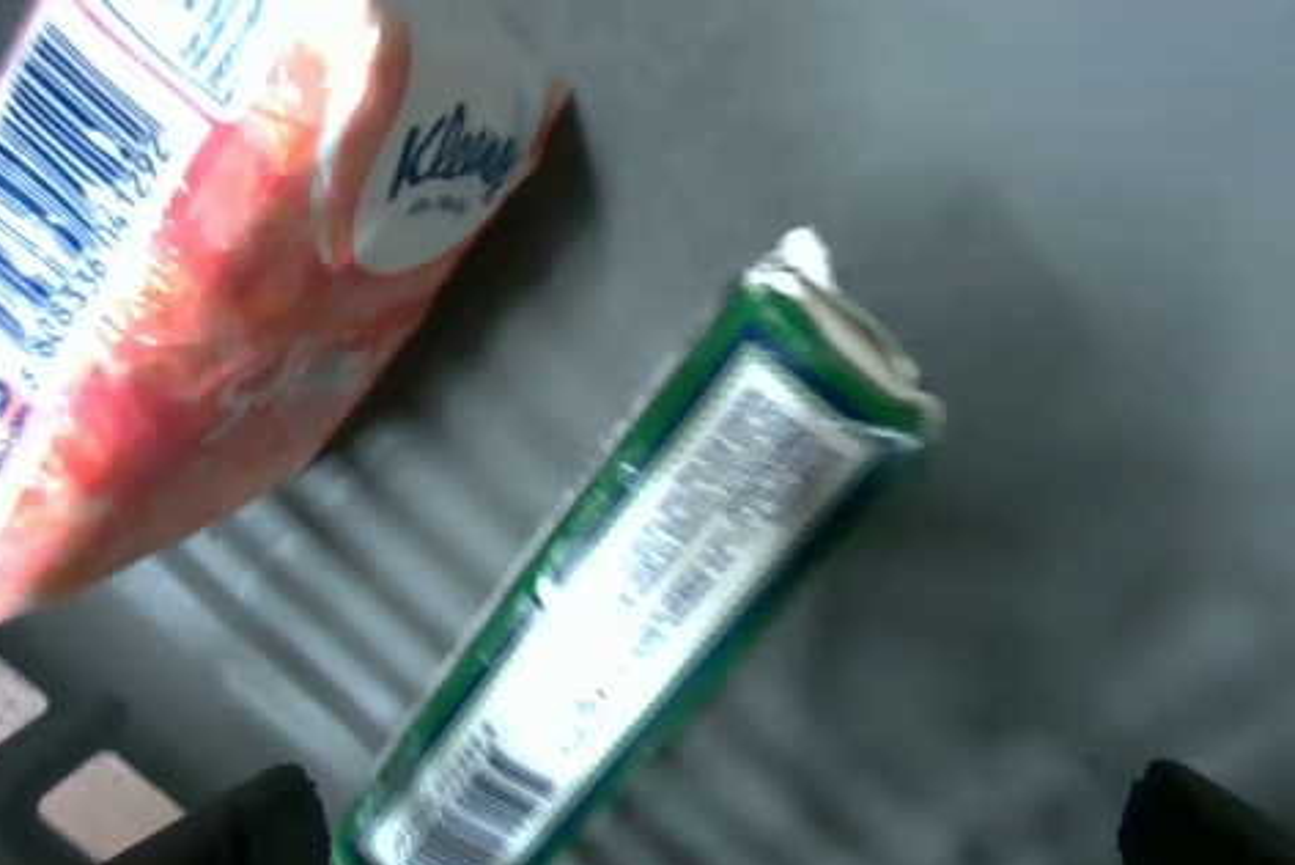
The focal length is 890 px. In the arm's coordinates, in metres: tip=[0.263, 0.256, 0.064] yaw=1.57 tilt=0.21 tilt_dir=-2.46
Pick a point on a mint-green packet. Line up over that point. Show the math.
Mint-green packet: pixel (486, 770)
Going straight down, the gripper lands at: (760, 635)
Offset right in the picture ≈ -0.030 m
Offset up in the picture ≈ -0.004 m
Picture right, in the arm's axes = (cos(yaw), sin(yaw)) = (cos(1.57), sin(1.57)) = (0.001, 1.000)
Picture up, in the arm's axes = (-sin(yaw), cos(yaw)) = (-1.000, 0.001)
Move = offset right * picture right + offset up * picture up = -0.030 * (0.001, 1.000) + (-0.004) * (-1.000, 0.001) = (0.004, -0.030) m
Target = tip + move = (0.263, 0.256) + (0.004, -0.030) = (0.267, 0.226) m
Length of the move = sqrt(0.004^2 + (-0.030)^2) = 0.030 m
Lined up already (within 0.02 m)? 0.030 >= 0.02, so no
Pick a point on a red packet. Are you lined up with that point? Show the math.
Red packet: pixel (237, 168)
Going straight down, the gripper lands at: (760, 635)
Offset right in the picture ≈ -0.038 m
Offset up in the picture ≈ 0.064 m
Picture right, in the arm's axes = (cos(yaw), sin(yaw)) = (cos(1.57), sin(1.57)) = (0.001, 1.000)
Picture up, in the arm's axes = (-sin(yaw), cos(yaw)) = (-1.000, 0.001)
Move = offset right * picture right + offset up * picture up = -0.038 * (0.001, 1.000) + 0.064 * (-1.000, 0.001) = (-0.064, -0.038) m
Target = tip + move = (0.263, 0.256) + (-0.064, -0.038) = (0.199, 0.218) m
Length of the move = sqrt((-0.064)^2 + (-0.038)^2) = 0.074 m
Lined up (within 0.02 m)? 0.074 >= 0.02, so no
